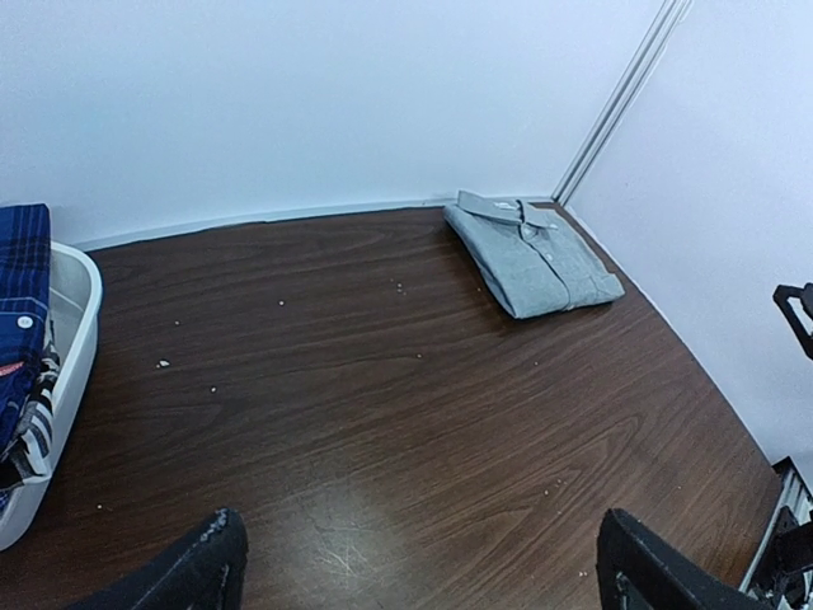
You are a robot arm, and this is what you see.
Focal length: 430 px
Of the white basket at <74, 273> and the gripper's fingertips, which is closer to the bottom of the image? The gripper's fingertips
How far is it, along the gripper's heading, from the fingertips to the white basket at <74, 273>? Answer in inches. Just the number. 8.5
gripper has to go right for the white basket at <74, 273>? No
